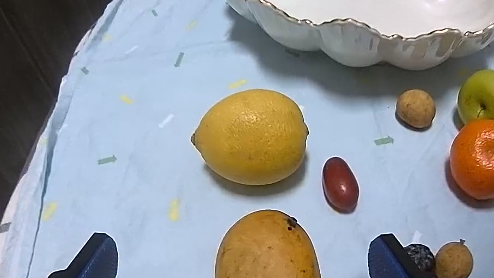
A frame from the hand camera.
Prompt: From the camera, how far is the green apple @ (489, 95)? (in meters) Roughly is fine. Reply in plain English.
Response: In this image, the depth of the green apple @ (489, 95) is roughly 0.17 meters.

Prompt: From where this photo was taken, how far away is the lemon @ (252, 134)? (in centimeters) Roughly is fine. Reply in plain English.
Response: The lemon @ (252, 134) has a depth from the camera of 17 centimeters.

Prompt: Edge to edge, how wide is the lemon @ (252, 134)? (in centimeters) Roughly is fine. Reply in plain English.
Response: A grasp on the lemon @ (252, 134) requires a jaw opening of about 6 centimeters.

